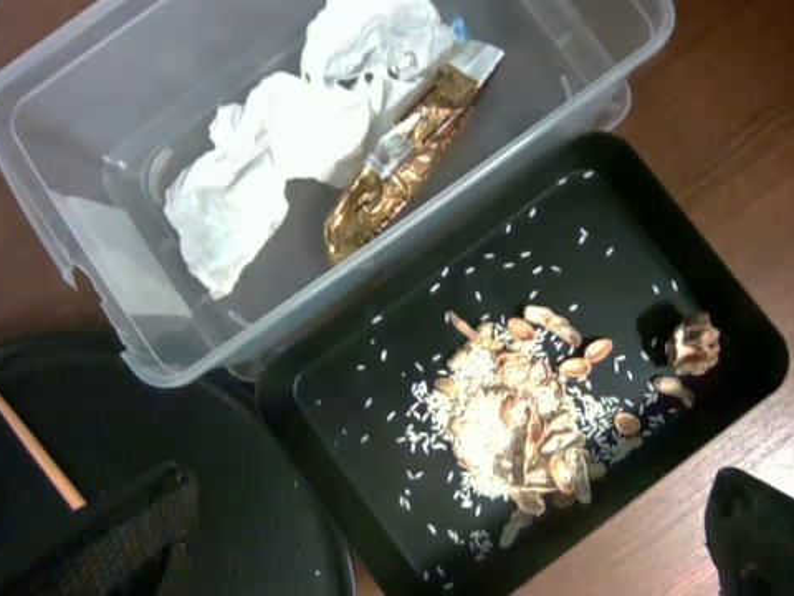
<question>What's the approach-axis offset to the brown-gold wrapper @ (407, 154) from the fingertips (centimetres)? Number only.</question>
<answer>27.3</answer>
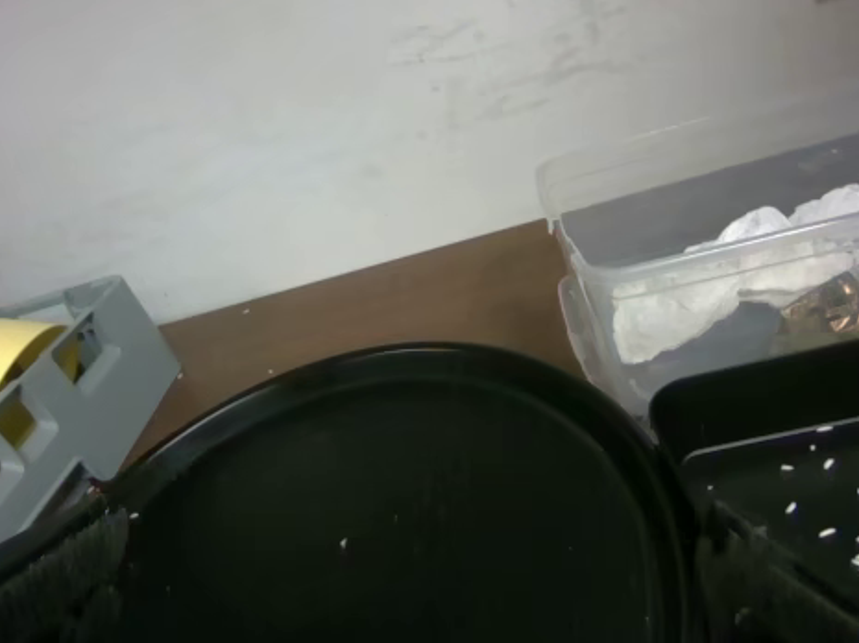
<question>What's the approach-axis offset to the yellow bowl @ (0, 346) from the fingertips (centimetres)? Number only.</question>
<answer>28.3</answer>
